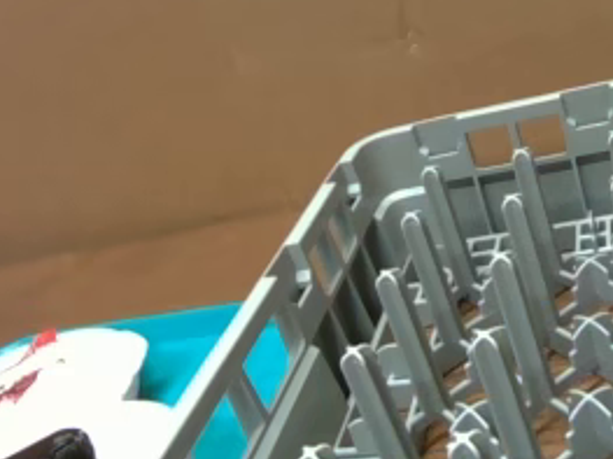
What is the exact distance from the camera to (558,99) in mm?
429

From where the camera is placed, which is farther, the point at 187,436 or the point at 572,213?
the point at 572,213

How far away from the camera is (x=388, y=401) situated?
306 mm

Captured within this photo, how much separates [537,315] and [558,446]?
0.079 m

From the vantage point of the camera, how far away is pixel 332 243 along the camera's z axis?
1.368 ft

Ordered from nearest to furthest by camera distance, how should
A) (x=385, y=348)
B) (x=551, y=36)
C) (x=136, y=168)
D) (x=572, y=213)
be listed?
(x=385, y=348), (x=572, y=213), (x=551, y=36), (x=136, y=168)

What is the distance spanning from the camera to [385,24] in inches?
23.30

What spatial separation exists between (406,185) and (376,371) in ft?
0.690

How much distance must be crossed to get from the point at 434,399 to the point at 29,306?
485 millimetres

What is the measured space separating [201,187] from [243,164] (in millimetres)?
54

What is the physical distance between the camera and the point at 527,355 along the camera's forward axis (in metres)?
0.332

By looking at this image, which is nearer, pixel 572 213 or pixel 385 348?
pixel 385 348

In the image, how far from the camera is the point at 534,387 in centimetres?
33.9

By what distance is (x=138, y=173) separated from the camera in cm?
75.4

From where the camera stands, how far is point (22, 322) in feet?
2.338

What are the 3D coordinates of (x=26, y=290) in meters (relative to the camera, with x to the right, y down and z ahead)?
(-0.256, 0.056, 0.780)

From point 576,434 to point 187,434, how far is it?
156 millimetres

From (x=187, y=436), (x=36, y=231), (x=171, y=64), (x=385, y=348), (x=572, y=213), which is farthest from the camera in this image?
(x=36, y=231)

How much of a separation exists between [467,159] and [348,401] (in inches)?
6.64

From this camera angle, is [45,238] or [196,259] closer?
[196,259]

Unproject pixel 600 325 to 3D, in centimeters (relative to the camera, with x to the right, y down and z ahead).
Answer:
(14.0, 4.6, 34.4)

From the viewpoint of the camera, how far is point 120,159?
751mm

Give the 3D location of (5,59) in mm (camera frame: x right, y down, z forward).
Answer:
(-263, -154, 736)
